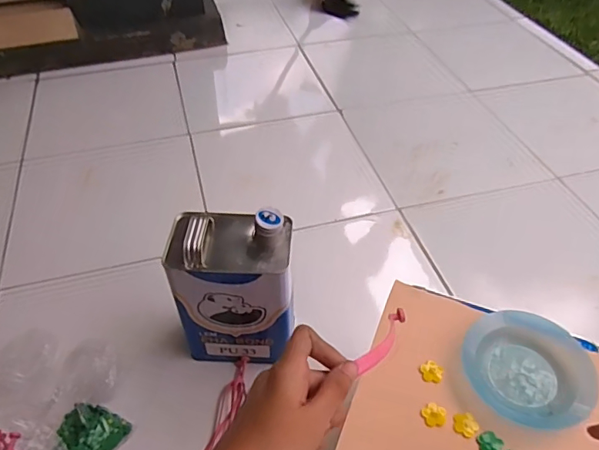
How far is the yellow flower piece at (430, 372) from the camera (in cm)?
51.8
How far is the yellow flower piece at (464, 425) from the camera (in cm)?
48.0
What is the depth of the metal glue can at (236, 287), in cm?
72.5
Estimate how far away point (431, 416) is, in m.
0.485
